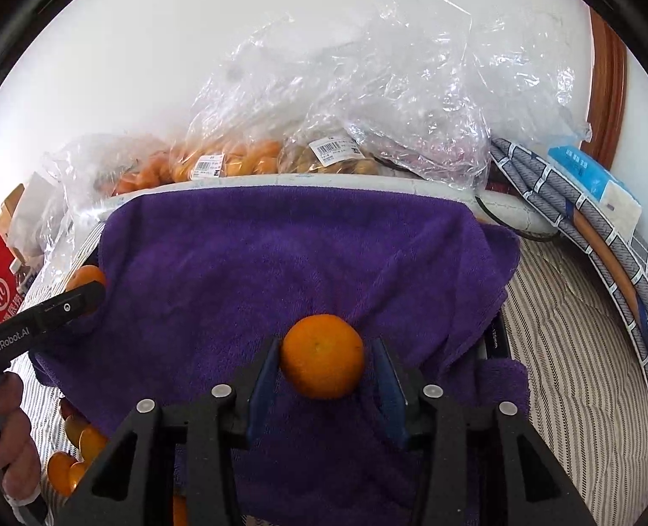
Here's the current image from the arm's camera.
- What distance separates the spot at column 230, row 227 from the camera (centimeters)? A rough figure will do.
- approx. 22 cm
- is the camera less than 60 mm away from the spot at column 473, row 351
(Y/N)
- N
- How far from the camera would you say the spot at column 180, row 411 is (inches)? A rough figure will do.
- approx. 3 in
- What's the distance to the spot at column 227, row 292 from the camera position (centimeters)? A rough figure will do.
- approx. 17 cm
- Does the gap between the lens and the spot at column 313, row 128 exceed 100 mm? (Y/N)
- Y
